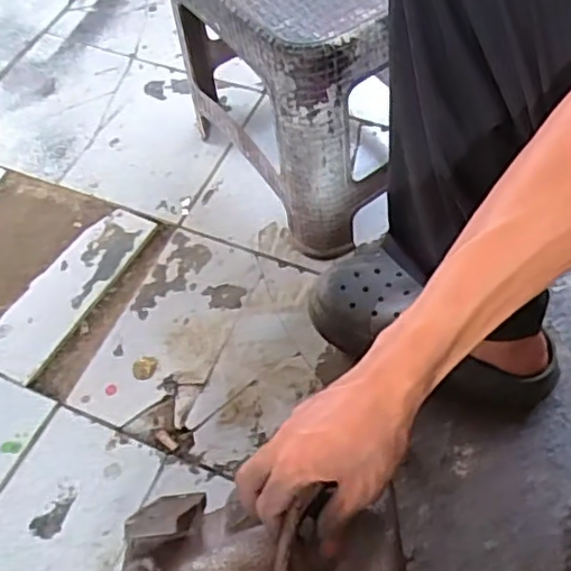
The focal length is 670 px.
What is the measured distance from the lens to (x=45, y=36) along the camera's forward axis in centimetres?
109.8

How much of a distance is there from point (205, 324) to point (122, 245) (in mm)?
166

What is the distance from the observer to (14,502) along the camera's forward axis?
28.45 inches

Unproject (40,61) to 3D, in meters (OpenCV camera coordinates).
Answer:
(-0.375, -0.350, 1.059)

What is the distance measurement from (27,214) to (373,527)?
0.64m

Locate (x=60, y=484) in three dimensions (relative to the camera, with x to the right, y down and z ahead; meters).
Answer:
(-0.225, 0.198, 0.726)

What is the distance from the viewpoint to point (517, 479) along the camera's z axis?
672 mm

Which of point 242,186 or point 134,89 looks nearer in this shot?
point 242,186

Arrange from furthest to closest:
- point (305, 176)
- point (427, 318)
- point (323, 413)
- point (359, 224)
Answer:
point (359, 224) → point (305, 176) → point (323, 413) → point (427, 318)

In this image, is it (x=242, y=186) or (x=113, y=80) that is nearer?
(x=242, y=186)

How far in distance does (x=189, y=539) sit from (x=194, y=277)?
37.8cm

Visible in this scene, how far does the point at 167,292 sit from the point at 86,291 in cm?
10.0

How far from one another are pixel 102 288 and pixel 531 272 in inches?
23.48

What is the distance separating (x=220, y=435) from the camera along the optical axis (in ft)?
2.42

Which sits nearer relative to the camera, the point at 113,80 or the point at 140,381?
the point at 140,381

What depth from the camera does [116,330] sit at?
2.675ft

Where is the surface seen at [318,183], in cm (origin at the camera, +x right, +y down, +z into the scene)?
(3.7, -11.1, 72.1)

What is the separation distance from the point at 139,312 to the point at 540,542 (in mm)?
500

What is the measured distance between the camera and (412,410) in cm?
41.2

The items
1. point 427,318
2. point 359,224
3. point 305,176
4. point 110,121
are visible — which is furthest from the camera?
point 110,121

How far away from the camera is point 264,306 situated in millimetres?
803

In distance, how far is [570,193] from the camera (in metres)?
0.34

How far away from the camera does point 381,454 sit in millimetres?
419
